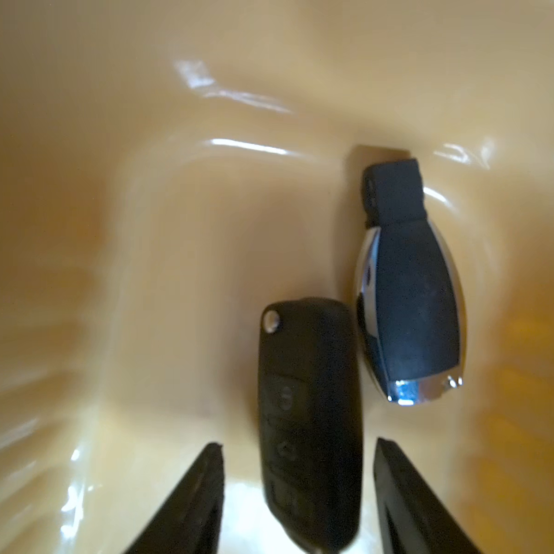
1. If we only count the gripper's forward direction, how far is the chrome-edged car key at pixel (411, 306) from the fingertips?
2.3 cm
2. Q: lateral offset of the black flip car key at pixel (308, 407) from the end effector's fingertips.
right 0.4 cm
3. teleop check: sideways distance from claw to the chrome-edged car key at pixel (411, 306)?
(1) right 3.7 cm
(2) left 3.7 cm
(1) right 3.7 cm
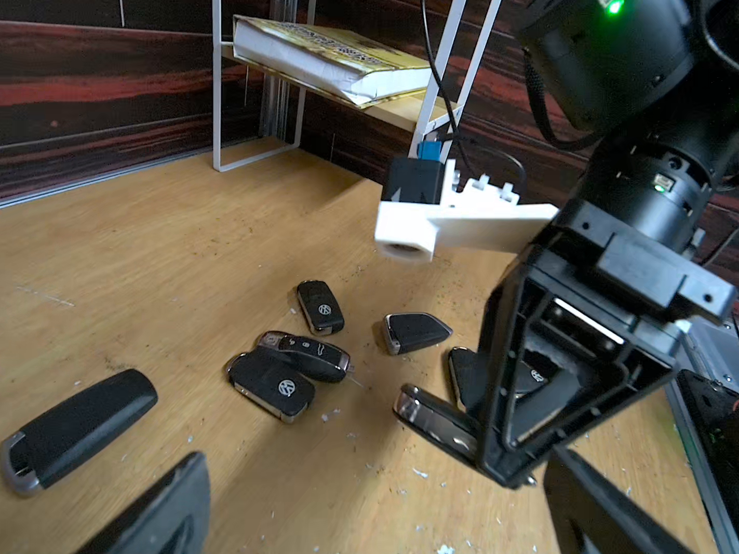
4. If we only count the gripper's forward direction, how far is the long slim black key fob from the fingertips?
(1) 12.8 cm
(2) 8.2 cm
(2) 8.2 cm
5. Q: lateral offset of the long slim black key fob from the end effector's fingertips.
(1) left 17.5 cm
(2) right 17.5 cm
(1) left 17.5 cm
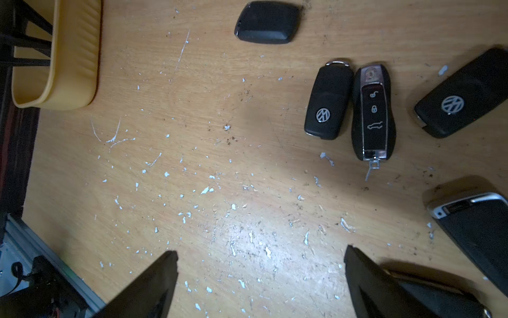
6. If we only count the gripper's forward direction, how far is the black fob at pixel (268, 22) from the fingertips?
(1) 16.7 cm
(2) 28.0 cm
(1) 16.7 cm
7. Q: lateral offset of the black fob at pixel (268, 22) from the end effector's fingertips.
right 1.0 cm
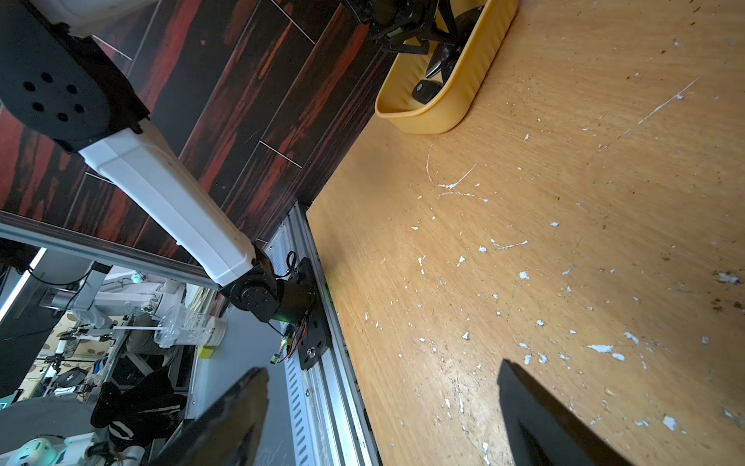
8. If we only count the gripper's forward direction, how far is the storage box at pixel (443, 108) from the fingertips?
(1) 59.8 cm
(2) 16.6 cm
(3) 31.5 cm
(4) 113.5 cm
(3) 31.5 cm
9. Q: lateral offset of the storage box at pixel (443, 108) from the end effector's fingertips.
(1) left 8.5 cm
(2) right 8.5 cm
(2) right 8.5 cm
